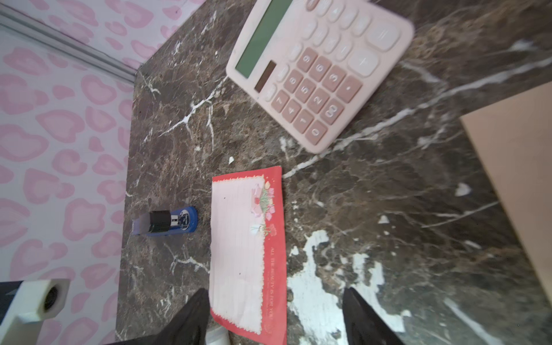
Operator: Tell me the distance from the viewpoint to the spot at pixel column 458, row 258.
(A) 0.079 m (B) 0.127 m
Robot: B
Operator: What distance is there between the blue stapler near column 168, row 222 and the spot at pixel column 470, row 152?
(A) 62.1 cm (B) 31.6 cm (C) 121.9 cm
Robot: B
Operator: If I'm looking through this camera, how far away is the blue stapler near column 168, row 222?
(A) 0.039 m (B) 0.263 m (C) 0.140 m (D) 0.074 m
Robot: B
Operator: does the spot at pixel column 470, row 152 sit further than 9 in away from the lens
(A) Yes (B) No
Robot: B
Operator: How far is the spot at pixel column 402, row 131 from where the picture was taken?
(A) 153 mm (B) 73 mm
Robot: A
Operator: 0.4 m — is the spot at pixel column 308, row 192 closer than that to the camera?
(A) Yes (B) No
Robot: A
